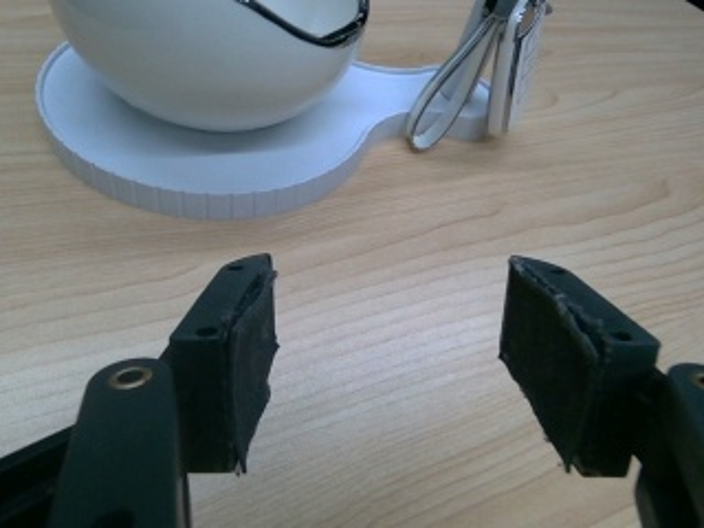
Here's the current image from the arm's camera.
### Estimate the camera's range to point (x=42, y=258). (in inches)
7.2 in.

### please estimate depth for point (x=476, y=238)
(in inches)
9.4 in.

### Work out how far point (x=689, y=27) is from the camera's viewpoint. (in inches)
20.1 in.

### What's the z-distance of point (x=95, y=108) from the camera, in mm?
225 mm.

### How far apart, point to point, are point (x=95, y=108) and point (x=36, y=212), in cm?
6.0 cm.

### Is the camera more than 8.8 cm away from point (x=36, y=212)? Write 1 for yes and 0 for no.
1

